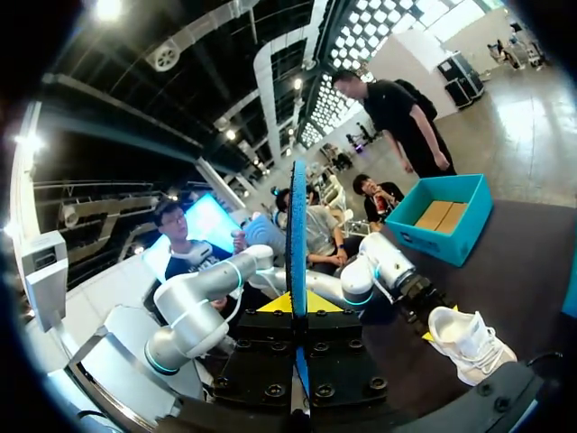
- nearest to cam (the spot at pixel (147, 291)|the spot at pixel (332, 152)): spot at pixel (147, 291)
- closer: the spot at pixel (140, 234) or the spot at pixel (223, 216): spot at pixel (223, 216)
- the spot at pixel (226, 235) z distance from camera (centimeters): 182
